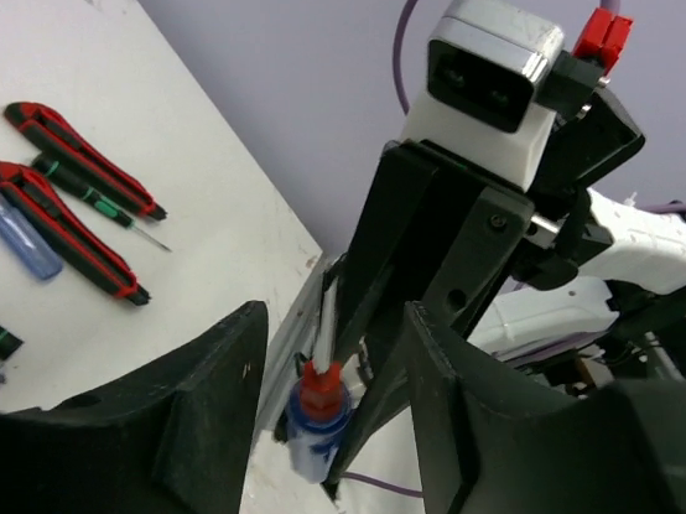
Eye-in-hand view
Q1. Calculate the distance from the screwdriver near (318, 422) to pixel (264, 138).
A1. That's roughly 0.651 meters.

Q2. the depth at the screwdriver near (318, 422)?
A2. Maybe 0.172 meters.

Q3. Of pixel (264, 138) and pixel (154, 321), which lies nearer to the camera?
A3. Pixel (154, 321), by the look of it.

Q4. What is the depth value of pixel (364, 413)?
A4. Somewhere near 0.179 meters.

